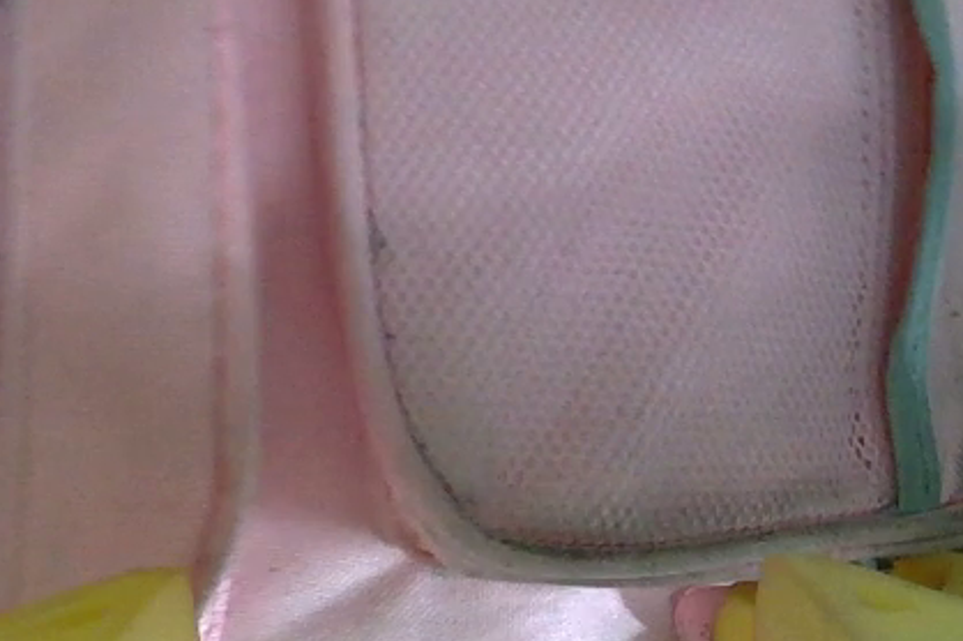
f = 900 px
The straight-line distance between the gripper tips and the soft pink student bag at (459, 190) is 5 cm.
